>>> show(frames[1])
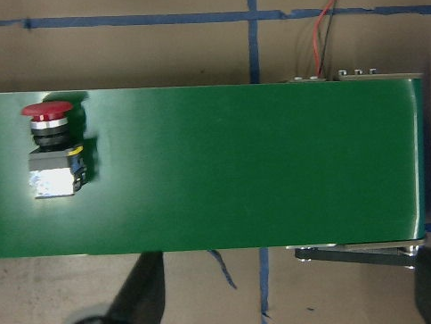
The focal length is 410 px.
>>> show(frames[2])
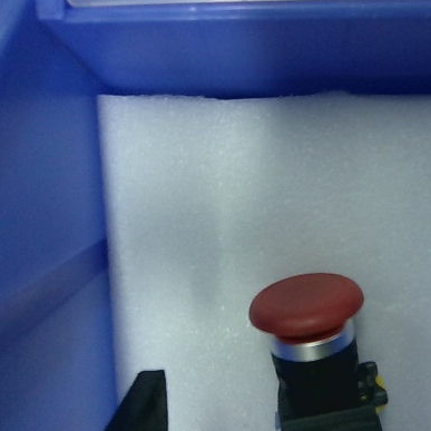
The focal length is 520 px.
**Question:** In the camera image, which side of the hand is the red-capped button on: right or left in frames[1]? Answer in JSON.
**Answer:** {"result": "left"}

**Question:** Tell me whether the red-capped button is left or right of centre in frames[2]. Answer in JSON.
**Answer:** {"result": "right"}

